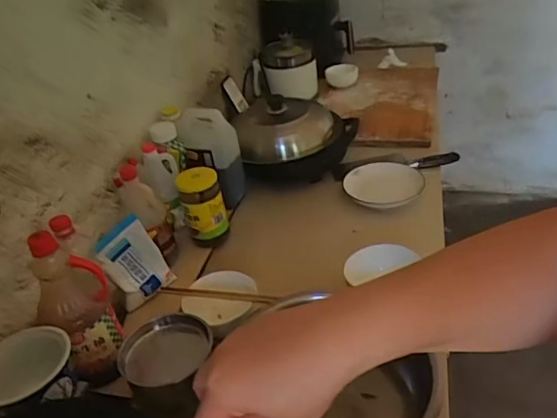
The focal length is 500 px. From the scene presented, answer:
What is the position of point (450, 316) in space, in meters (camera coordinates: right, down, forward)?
(0.107, 0.067, 0.310)

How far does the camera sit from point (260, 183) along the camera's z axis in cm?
121.0

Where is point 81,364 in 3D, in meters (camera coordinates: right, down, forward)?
(-0.296, 0.234, 0.750)

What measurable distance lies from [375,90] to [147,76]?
2.767ft

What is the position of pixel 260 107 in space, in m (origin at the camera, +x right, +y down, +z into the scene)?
(-0.046, -0.260, 1.277)

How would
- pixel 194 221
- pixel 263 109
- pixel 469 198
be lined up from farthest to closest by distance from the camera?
pixel 469 198, pixel 263 109, pixel 194 221

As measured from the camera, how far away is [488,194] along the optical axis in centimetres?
226.8

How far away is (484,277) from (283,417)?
5.99 inches

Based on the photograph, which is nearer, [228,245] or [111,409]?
[111,409]

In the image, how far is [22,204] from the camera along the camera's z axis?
29.14 inches

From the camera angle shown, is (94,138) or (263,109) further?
(263,109)

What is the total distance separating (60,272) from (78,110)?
1.010 ft

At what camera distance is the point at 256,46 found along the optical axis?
5.960 ft

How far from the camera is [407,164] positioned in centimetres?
119.3

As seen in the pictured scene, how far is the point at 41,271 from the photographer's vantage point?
70.1 centimetres

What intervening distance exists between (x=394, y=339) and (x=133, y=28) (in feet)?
3.056

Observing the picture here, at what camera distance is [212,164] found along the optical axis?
43.01 inches

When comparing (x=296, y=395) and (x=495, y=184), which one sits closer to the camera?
(x=296, y=395)

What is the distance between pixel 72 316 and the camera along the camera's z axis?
0.719 m

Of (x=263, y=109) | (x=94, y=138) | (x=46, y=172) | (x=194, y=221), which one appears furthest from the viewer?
(x=263, y=109)

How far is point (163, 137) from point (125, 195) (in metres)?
0.175

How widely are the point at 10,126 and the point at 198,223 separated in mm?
400

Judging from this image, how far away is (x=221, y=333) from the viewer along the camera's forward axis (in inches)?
31.61
